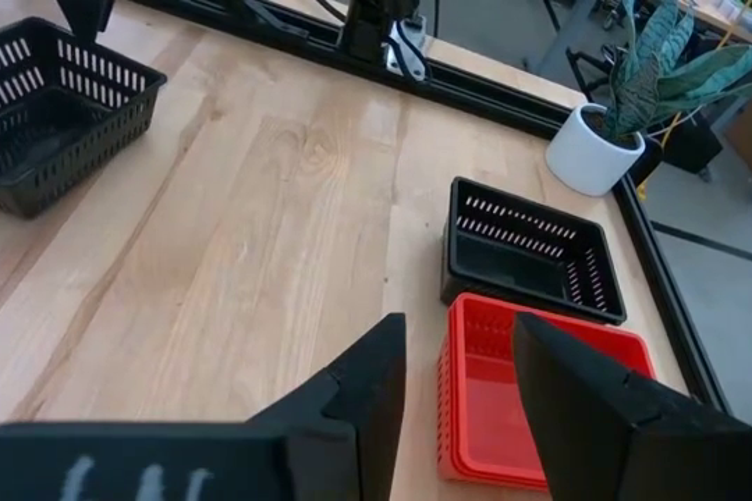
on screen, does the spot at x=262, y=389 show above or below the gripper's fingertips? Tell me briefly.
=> The spot at x=262, y=389 appears below the gripper's fingertips in the image.
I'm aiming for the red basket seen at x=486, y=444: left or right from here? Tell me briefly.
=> Looks like right.
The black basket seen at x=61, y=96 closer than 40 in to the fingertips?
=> Yes.
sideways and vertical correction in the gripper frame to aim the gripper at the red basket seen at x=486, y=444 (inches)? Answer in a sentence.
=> Move the gripper 1.5 in to the right and 6.9 in down.
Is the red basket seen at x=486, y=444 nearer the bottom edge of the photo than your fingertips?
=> Yes.
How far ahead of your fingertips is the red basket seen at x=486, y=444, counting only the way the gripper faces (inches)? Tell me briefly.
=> About 5.8 in, forward only.
